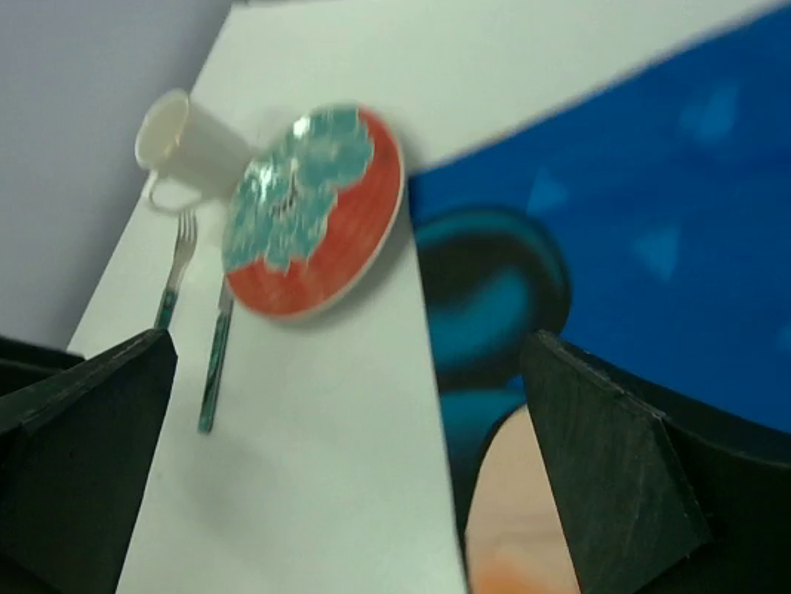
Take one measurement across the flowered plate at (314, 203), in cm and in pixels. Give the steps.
True span ≈ 19.6 cm
Edges: (262, 311), (363, 108)
Span in pixels = √((363 − 262)² + (311 − 108)²) = 227 px
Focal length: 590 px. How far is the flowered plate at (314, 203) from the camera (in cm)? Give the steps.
Distance = focal length × true span ÷ span in pixels = 590 × 19.6 ÷ 227 = 50.9 cm
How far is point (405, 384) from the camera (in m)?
0.41
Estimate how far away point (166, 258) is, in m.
0.66
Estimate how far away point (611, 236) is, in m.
0.35
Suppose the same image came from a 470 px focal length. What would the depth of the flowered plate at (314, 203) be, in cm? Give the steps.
Distance = focal length × true span ÷ span in pixels = 470 × 19.6 ÷ 227 = 40.6 cm
